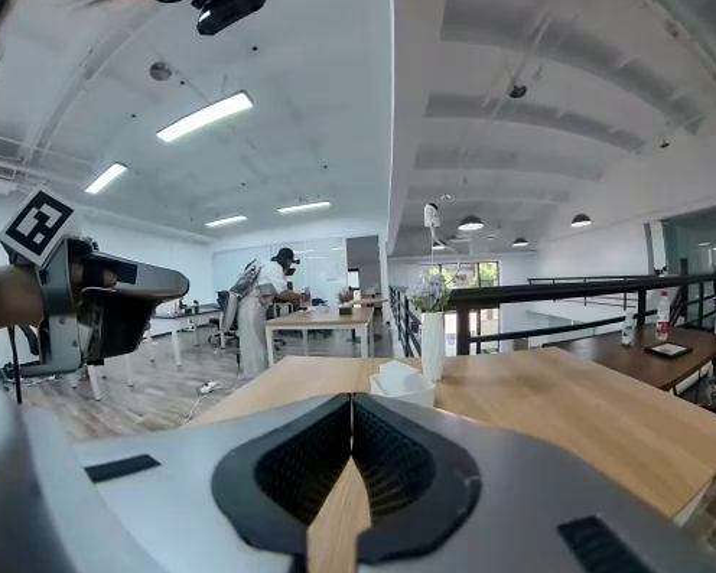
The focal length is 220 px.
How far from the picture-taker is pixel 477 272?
5.697 metres

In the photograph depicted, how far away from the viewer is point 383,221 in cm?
534.7

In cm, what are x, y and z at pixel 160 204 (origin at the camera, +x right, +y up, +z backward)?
(-497.7, 211.8, -421.4)

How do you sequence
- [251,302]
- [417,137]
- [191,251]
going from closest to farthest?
[417,137] < [251,302] < [191,251]

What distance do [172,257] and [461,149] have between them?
23.470 feet

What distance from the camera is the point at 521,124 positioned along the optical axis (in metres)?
2.598

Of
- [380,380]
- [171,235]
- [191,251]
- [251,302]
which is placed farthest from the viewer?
[191,251]

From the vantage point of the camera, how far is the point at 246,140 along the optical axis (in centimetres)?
316.1

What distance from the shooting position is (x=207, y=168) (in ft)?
12.188

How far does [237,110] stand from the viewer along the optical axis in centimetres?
159.2

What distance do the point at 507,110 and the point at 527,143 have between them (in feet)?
3.621

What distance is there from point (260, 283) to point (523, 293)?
93.22 inches

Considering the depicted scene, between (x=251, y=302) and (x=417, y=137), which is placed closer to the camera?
(x=417, y=137)

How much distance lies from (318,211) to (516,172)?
4.845m

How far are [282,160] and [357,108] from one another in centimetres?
192.5

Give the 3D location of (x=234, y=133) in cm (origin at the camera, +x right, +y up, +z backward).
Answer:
(-207.1, 260.4, -296.7)

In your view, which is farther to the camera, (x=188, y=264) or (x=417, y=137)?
(x=188, y=264)

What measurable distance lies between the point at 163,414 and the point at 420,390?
225.9cm

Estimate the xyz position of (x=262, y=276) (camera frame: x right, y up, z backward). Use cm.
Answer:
(-108.3, 11.7, -234.5)

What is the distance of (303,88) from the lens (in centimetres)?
235.2

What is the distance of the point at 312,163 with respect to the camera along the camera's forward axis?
4.212m

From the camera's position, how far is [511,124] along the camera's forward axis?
2659 mm

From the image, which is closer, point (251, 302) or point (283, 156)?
point (251, 302)
